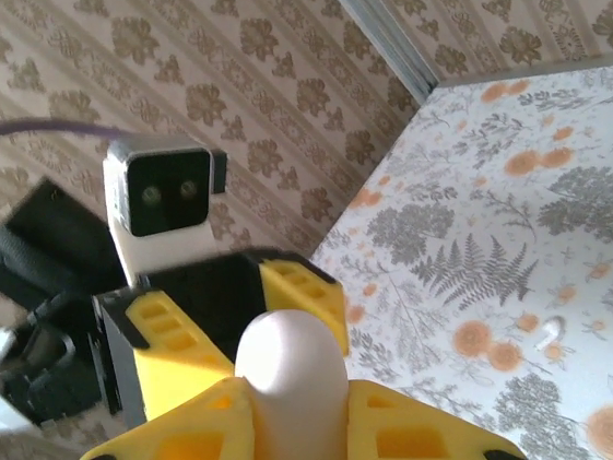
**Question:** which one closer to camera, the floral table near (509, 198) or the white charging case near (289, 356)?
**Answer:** white charging case

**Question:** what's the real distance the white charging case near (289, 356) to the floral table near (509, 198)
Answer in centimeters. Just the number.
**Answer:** 50.8

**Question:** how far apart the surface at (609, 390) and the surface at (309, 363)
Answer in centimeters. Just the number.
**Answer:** 36.1

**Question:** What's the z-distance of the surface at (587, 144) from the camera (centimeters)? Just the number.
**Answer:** 48.9

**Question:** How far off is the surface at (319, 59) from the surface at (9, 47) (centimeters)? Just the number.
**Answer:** 47.6

